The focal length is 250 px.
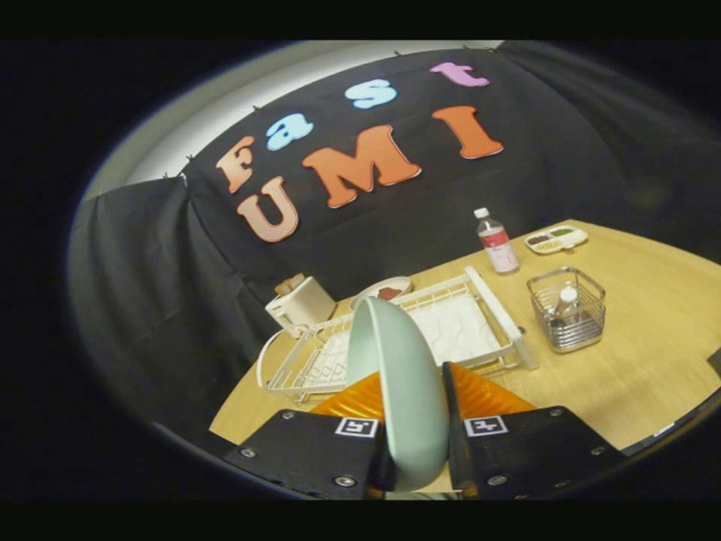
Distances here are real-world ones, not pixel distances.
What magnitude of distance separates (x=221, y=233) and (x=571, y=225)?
4.472 ft

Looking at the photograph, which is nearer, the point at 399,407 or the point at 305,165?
the point at 399,407

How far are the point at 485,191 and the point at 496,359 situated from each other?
0.61 m

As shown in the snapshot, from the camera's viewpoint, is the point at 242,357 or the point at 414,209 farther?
the point at 242,357

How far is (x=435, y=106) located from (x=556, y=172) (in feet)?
1.52

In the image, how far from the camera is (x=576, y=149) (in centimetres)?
47.3

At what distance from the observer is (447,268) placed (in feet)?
2.33

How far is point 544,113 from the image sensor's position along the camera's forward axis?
18.41 inches

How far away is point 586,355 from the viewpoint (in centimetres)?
17.6

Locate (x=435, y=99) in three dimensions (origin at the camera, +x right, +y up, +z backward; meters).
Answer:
(0.194, 0.638, -0.579)

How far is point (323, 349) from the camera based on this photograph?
570mm

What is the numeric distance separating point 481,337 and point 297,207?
2.617 ft

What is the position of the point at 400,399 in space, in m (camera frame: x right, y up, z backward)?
(0.013, -0.057, -0.083)

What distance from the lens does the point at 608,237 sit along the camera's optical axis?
0.35m

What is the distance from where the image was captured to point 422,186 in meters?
0.71

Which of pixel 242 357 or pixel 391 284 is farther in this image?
pixel 242 357

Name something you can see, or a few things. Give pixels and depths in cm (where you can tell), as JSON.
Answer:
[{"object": "pale green plate", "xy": [401, 376], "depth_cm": 9.2}, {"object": "divided tray", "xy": [556, 239], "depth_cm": 47.6}, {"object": "wooden table", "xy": [650, 353]}, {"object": "wire basket", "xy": [568, 309]}, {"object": "white toaster", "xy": [300, 305], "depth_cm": 69.2}, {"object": "clear bottle", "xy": [496, 242]}]

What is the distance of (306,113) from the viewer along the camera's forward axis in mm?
719
